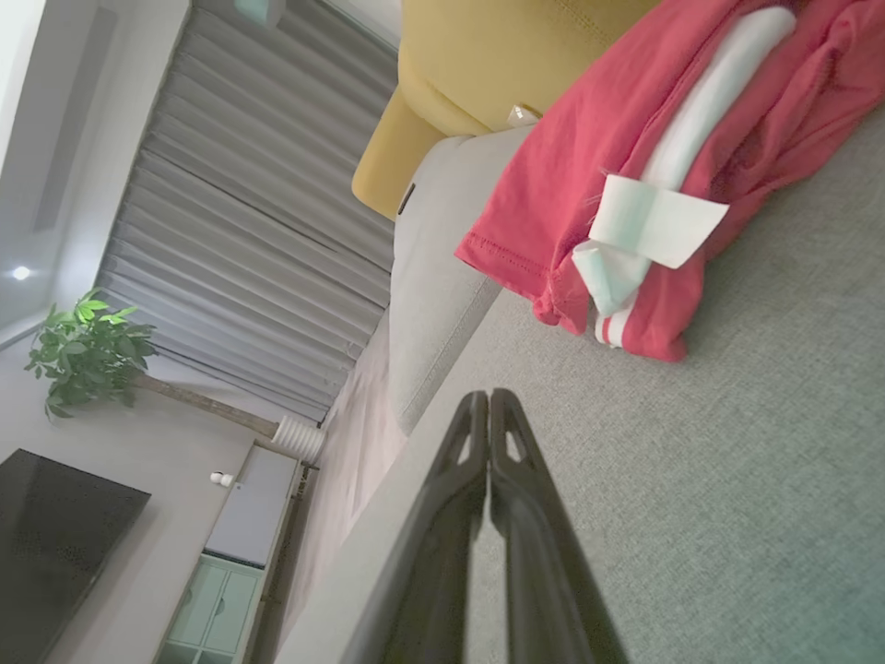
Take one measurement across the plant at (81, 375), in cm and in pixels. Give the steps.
Physical size ≈ 75.1 cm
Opposite edges: (64, 417), (108, 310)
Apparent size = √((108 − 64)² + (417 − 310)²) = 116 px
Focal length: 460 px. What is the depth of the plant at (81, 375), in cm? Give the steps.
Distance from the camera = focal length × physical size ÷ apparent size = 460 × 75.1 ÷ 116 = 297.8 cm
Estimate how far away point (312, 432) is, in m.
3.584
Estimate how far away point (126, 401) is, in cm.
316.0
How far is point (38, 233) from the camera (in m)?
3.005
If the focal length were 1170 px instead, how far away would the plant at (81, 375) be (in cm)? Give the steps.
Distance from the camera = focal length × physical size ÷ apparent size = 1170 × 75.1 ÷ 116 = 757.5 cm
